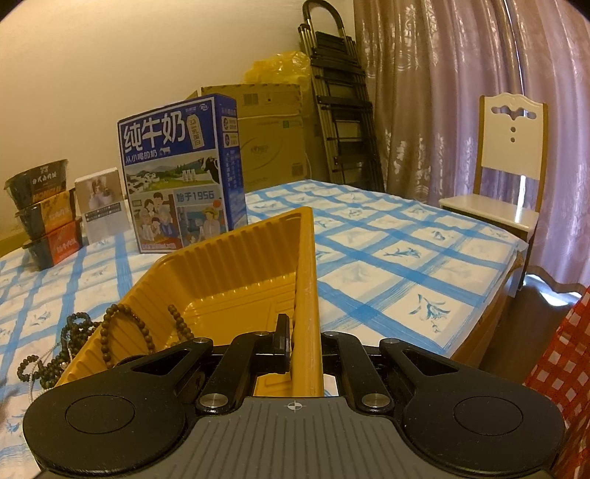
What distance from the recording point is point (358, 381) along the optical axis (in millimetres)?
63

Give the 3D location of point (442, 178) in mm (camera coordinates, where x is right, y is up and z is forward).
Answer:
(845, 439, 1373)

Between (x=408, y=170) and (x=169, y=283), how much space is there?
65.37 inches

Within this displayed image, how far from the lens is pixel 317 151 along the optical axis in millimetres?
1498

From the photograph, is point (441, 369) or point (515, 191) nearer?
point (441, 369)

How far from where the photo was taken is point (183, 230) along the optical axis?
1.600 ft

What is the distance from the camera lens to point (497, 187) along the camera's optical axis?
1.111 m

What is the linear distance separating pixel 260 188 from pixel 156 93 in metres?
0.771

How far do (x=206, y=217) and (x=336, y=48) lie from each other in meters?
1.688

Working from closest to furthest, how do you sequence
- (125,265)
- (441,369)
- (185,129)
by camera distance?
(441,369) → (185,129) → (125,265)

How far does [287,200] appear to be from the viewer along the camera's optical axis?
812 mm

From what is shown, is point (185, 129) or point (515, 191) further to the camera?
point (515, 191)

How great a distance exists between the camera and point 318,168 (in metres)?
1.530

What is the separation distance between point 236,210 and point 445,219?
0.467 meters

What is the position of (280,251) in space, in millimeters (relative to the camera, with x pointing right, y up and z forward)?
(-16, 4, 312)

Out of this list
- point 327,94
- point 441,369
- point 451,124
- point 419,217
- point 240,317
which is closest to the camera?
point 441,369

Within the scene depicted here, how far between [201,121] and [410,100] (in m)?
1.486

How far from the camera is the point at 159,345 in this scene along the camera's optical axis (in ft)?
0.806

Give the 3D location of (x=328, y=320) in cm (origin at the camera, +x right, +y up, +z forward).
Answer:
(3.7, -7.3, 29.8)

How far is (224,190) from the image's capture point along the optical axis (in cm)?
44.7

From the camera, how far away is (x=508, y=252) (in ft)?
1.280

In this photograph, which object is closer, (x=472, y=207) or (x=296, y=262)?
(x=296, y=262)
